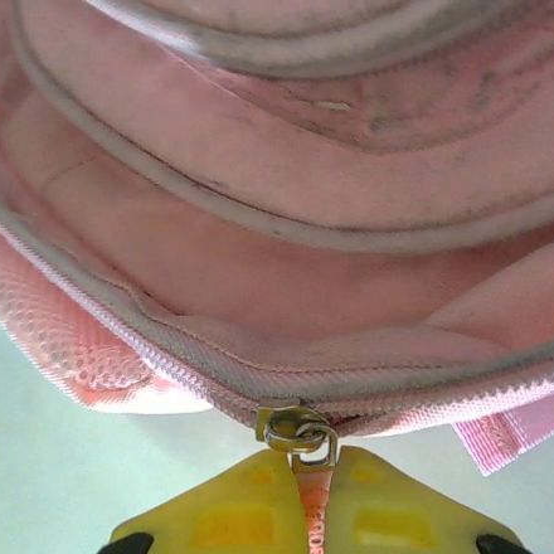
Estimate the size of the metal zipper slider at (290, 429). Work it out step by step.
Actual size ~ 1.6 cm
Opposite edges: (263, 406), (334, 465)
Size in the image = sqrt((334 - 263)**2 + (465 - 406)**2) = 92 px
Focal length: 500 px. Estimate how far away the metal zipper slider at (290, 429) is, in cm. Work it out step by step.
Distance from the camera = focal length * actual size / size in the image = 500 * 1.6 / 92 = 8.7 cm
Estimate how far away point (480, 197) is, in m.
0.135
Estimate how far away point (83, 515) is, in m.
0.210
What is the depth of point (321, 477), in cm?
8.1
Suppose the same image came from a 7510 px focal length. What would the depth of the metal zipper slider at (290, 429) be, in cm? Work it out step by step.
Distance from the camera = focal length * actual size / size in the image = 7510 * 1.6 / 92 = 130.6 cm
